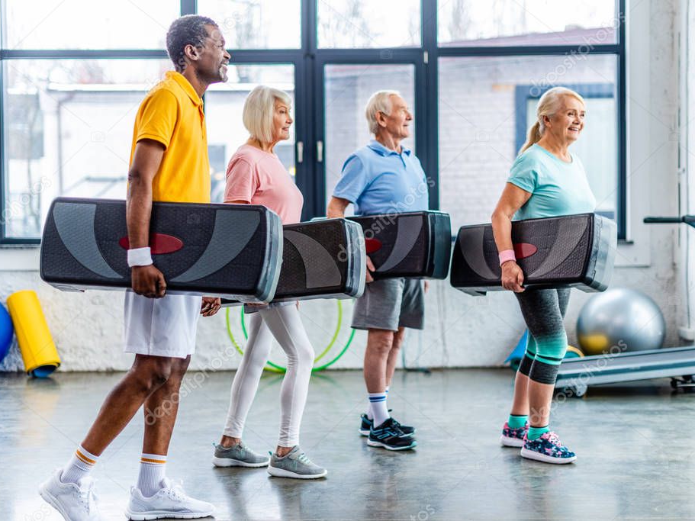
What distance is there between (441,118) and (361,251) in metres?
3.17

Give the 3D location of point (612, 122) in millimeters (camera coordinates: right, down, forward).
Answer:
(1750, -910, 5579)

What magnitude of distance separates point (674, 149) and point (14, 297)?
4.28 meters

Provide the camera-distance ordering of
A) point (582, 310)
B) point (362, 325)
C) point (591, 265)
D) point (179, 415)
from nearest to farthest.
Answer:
point (591, 265)
point (362, 325)
point (179, 415)
point (582, 310)

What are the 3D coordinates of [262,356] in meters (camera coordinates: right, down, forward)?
(-0.29, 0.33, 2.88)

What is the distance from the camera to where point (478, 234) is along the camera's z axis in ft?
10.1

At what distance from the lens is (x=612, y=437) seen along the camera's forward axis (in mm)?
3347

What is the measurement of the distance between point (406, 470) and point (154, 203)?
135 centimetres

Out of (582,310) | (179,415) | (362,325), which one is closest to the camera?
(362,325)

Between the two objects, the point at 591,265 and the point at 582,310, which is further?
the point at 582,310

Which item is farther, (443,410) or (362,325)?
(443,410)

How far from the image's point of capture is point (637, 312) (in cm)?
481

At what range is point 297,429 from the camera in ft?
9.14

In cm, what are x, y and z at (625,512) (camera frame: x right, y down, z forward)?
(77, 70, 234)

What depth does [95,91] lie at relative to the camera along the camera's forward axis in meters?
5.49

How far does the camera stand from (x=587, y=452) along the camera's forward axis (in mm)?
3084

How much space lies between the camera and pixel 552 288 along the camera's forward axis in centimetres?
280

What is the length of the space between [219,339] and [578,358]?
229 centimetres

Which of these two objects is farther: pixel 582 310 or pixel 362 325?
pixel 582 310

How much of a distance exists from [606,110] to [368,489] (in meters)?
3.78

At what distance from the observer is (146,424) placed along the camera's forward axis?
7.36ft

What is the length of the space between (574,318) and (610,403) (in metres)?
1.42

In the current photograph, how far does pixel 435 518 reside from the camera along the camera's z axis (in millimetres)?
2315
